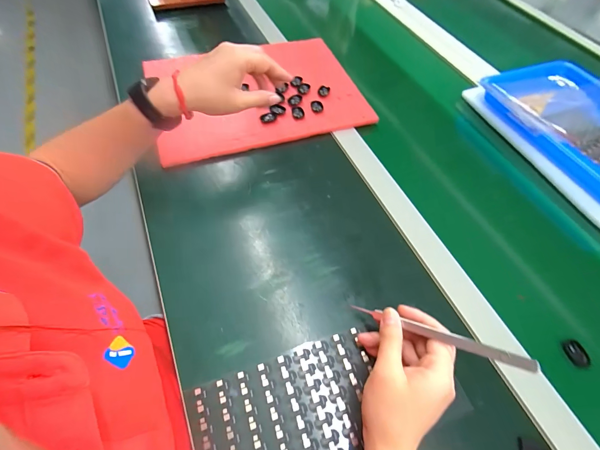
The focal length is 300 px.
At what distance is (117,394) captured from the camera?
8.78 inches

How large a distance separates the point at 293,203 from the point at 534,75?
1.747ft

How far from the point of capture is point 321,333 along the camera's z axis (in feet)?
1.049

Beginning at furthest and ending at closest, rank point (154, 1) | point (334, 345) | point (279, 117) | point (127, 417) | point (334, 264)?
point (154, 1) → point (279, 117) → point (334, 264) → point (334, 345) → point (127, 417)

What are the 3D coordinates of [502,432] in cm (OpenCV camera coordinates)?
(19.3, 19.8, 28.4)

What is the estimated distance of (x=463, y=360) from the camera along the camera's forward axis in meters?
0.309

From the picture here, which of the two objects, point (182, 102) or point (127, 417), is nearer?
point (127, 417)

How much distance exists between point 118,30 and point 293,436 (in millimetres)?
997

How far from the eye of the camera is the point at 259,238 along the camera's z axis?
0.374 m

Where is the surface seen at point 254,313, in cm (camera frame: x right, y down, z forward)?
(-5.0, 9.7, 32.6)

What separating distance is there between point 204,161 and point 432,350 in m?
0.370

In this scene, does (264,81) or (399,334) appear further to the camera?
(264,81)

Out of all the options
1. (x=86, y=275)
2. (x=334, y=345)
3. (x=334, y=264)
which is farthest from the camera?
(x=334, y=264)

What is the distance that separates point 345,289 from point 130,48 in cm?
88.2

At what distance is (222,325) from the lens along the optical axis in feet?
1.040

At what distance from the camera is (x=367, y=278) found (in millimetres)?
356

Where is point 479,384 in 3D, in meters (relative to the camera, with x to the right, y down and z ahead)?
(0.180, 0.161, 0.299)

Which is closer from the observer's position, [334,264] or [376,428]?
[376,428]

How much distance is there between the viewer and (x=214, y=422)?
27.2 cm

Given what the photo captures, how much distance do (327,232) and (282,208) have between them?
7.0 centimetres

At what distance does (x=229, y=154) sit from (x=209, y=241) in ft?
0.491

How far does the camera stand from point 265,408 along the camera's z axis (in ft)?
0.918

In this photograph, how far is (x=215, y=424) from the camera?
10.68 inches
